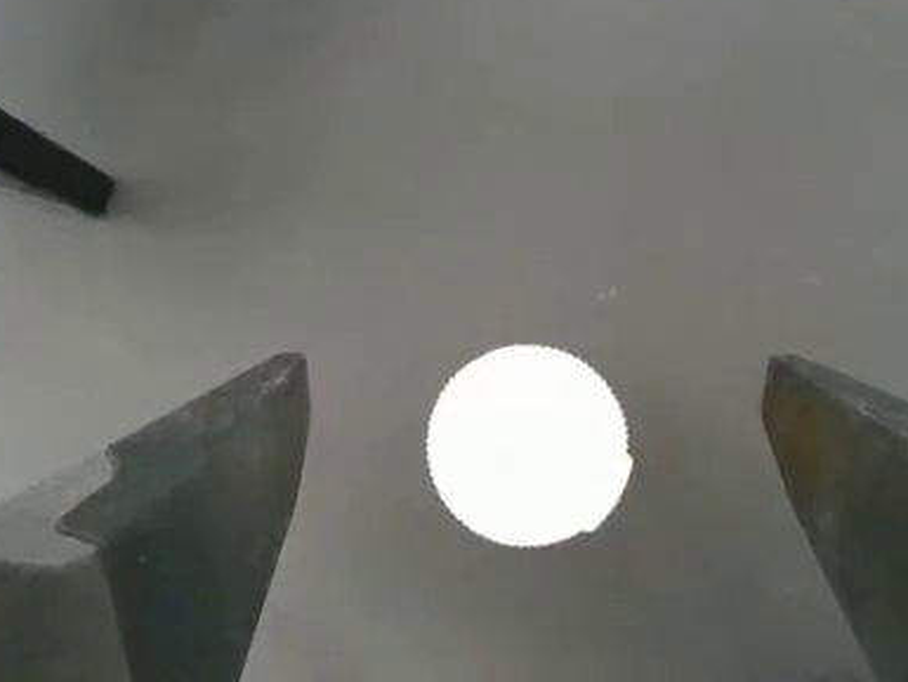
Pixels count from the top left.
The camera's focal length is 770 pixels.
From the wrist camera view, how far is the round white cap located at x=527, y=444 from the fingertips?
0.3 inches
